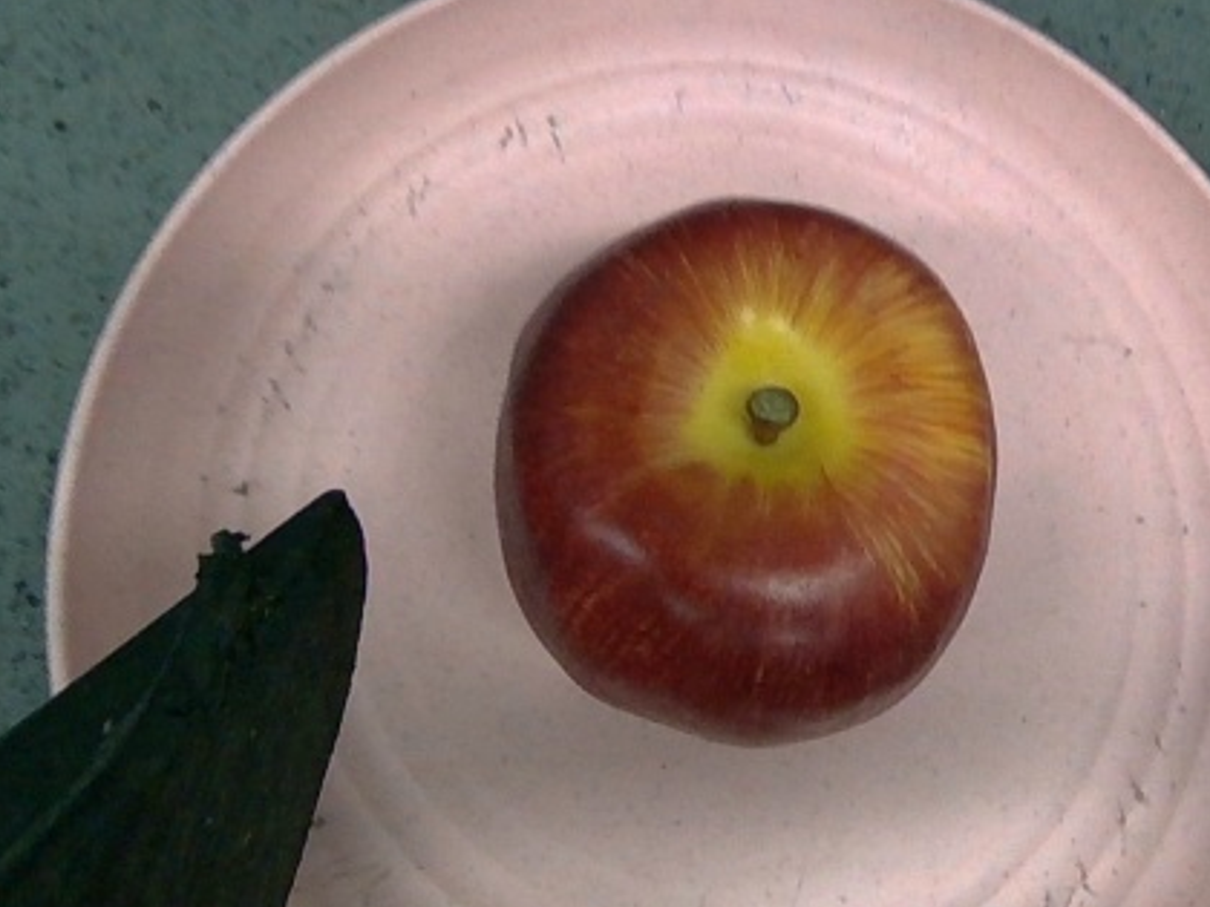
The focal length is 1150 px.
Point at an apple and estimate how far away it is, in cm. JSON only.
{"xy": [747, 439], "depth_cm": 15.0}
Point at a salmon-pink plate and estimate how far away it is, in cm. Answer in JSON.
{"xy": [1093, 810], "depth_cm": 20.8}
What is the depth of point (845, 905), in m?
0.199
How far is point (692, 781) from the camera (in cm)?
20.1
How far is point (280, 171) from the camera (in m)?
0.207
